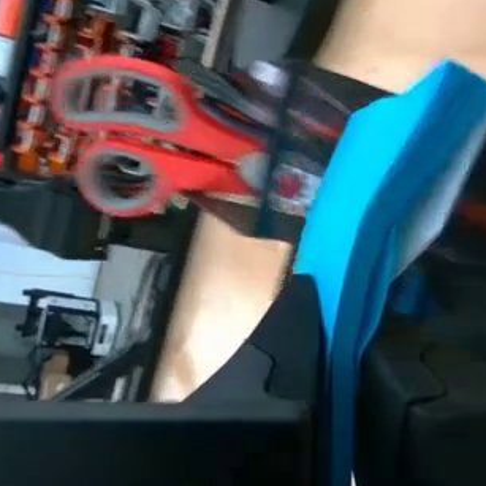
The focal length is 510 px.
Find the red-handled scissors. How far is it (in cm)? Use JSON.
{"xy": [174, 148], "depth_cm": 22.0}
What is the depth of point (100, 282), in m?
5.26
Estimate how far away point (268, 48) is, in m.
0.39
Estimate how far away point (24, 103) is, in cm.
196.8
